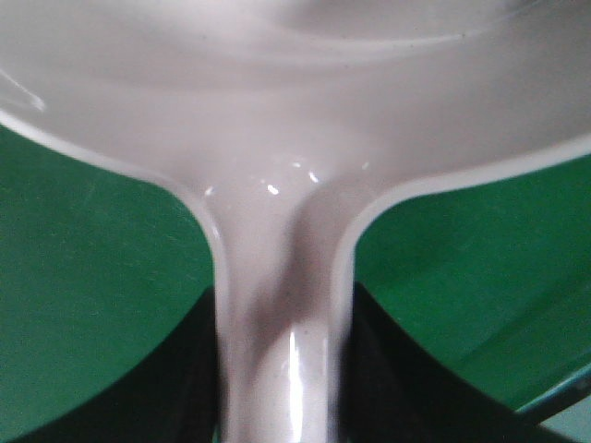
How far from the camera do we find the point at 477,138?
0.411ft

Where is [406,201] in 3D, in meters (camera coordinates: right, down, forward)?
(0.048, 0.000, 0.175)

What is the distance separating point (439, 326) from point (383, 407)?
151 mm

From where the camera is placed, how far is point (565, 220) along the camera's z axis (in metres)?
0.168

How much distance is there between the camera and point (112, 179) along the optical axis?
0.187m

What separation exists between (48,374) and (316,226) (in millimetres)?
233

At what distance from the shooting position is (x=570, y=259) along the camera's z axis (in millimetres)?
176

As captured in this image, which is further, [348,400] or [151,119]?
[151,119]

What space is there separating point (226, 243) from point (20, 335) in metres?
0.195

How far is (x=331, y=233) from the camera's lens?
0.115 meters

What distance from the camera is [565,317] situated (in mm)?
189

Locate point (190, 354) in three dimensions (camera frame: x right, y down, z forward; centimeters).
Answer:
(-1.7, 2.8, 8.3)

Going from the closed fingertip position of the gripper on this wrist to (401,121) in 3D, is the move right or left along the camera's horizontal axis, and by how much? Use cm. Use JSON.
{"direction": "right", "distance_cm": 3.4}

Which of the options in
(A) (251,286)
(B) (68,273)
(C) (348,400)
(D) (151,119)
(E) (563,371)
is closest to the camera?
(C) (348,400)

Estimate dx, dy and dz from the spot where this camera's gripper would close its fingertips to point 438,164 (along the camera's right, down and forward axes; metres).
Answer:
(0.044, -0.041, 0.009)

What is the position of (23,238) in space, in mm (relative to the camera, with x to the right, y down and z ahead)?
(-122, 17, 218)

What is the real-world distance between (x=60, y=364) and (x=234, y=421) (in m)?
0.209

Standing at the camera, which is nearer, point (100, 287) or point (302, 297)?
point (302, 297)

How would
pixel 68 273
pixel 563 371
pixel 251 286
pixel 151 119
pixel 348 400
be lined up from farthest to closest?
1. pixel 68 273
2. pixel 563 371
3. pixel 151 119
4. pixel 251 286
5. pixel 348 400

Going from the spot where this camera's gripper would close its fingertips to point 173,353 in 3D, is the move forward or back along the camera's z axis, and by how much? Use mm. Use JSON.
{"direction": "back", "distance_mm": 36}

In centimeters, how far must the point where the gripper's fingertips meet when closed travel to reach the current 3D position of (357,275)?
7.6

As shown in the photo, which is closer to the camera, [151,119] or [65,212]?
[151,119]

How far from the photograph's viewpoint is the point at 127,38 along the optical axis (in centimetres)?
13.6

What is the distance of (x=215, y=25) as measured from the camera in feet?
0.441

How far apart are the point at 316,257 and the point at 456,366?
13.5cm

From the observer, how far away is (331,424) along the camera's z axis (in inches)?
3.95
